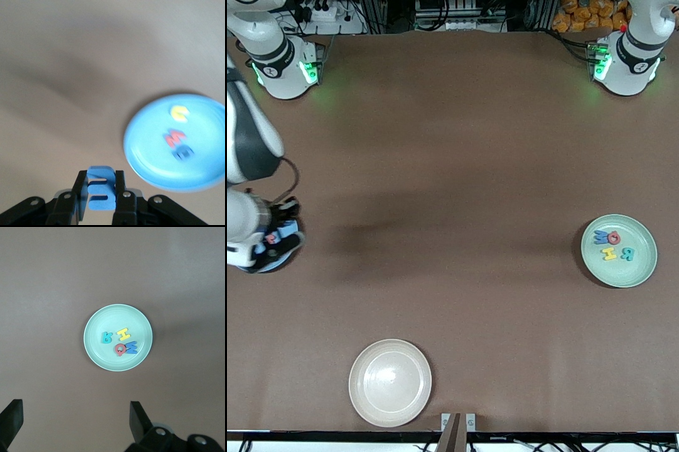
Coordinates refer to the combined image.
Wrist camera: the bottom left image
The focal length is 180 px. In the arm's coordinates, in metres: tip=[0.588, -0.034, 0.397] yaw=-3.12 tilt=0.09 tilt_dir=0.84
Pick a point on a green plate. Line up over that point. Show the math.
Green plate: at (96, 325)
Where the gripper would land: (93, 341)
Offset right in the picture ≈ 0.009 m
Offset up in the picture ≈ 0.048 m
Picture right, in the arm's axes = (cos(yaw), sin(yaw)) = (cos(-3.12), sin(-3.12)) = (-1.000, -0.022)
Picture up, in the arm's axes = (-sin(yaw), cos(yaw)) = (0.022, -1.000)
Move = offset right · picture right + offset up · picture up = 0.009 · (-1.000, -0.022) + 0.048 · (0.022, -1.000) = (-0.008, -0.048) m
Goal = tip + move = (0.588, -0.034) + (-0.008, -0.048) = (0.580, -0.082) m
Length of the move = √((-0.008)² + (-0.048)²) = 0.049 m
Lined up already (within 0.02 m)? 0.049 ≥ 0.02, so no
